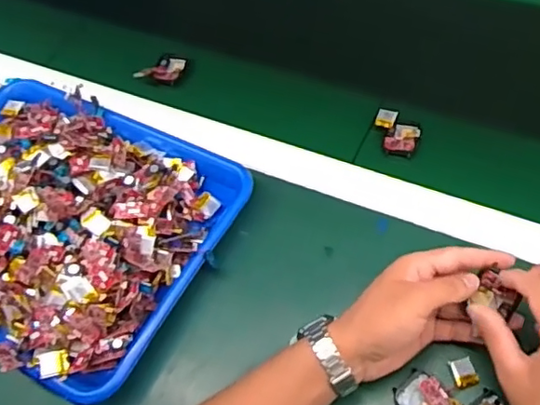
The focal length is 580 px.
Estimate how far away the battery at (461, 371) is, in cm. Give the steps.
Edge pixels: (459, 358), (469, 387)
True size: about 2.5 cm
Size in pixels = sqrt((469 - 459)^2 + (387 - 358)^2) = 31 px
Distance from the camera = focal length * true size / size in pixels = 580 * 2.5 / 31 = 46.8 cm
